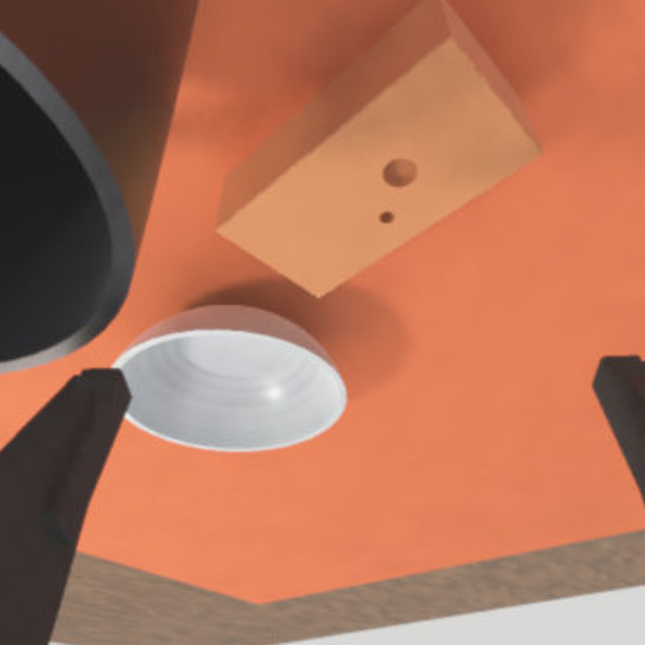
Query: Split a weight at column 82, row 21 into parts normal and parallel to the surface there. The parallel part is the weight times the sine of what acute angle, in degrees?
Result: 89 deg.
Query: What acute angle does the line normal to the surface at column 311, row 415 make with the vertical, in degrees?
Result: 66 deg.
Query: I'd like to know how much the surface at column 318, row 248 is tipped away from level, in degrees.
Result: 0 deg.
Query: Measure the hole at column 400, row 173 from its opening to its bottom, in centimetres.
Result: 0.5cm.
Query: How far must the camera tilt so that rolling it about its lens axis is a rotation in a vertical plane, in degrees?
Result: 38 deg.
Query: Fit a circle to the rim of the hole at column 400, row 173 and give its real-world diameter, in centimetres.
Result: 1.1cm.
